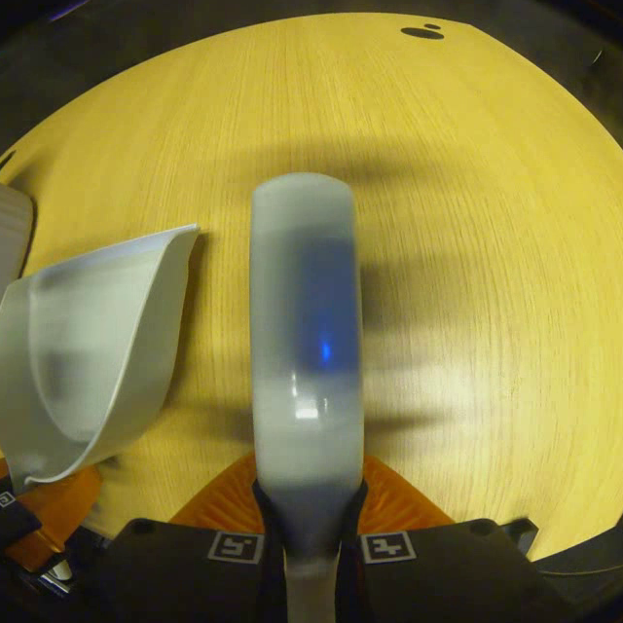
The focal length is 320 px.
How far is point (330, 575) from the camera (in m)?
0.097
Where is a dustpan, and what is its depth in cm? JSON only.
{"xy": [93, 352], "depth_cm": 19.1}
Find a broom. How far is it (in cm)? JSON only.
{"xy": [305, 333], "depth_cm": 9.4}
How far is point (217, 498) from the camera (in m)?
0.095
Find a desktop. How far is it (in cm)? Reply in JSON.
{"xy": [507, 265], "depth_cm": 14.1}
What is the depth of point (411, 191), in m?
0.149
